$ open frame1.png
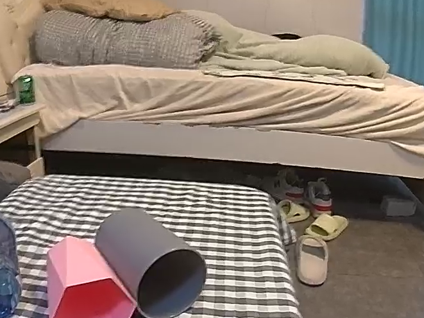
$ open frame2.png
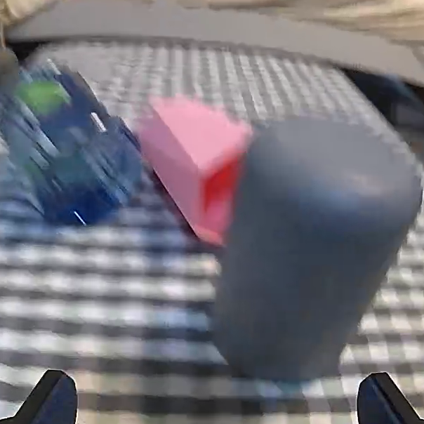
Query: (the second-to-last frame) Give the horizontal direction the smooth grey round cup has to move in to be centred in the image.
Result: right
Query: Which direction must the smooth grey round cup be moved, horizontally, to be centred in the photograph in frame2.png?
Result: left
